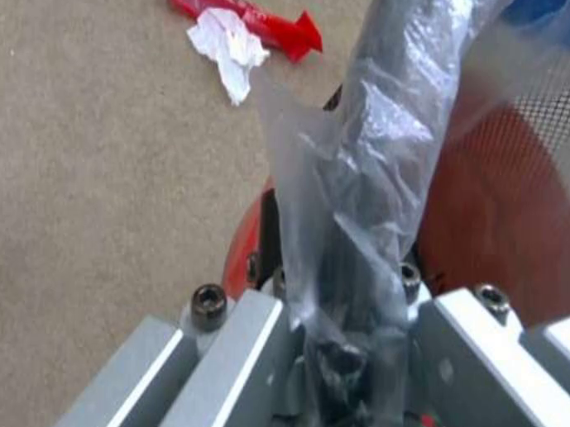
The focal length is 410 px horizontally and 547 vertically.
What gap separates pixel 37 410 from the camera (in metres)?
0.342

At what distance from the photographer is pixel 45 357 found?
356 millimetres

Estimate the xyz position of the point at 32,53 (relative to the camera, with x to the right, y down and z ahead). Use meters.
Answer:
(-0.284, -0.136, 0.441)

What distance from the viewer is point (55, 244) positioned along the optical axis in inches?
15.25

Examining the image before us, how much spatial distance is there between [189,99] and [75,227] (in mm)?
183

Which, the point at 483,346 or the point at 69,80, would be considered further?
the point at 69,80

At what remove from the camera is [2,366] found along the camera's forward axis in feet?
1.120

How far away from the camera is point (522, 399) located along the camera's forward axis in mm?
65

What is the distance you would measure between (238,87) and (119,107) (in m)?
0.154

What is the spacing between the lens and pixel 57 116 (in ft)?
1.404

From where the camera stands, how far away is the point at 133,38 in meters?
0.505

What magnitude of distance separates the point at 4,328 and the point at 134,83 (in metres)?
0.242

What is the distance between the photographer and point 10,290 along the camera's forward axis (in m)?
0.360

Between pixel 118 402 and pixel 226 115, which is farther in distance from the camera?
pixel 226 115

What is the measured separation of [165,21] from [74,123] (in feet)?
0.561

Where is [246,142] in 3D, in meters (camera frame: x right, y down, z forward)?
(-0.050, -0.071, 0.524)

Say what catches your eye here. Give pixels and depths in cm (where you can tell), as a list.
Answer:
- white tissue [227, 50]: 54.7 cm
- crinkled plastic liner [375, 131]

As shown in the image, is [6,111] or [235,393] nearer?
[235,393]
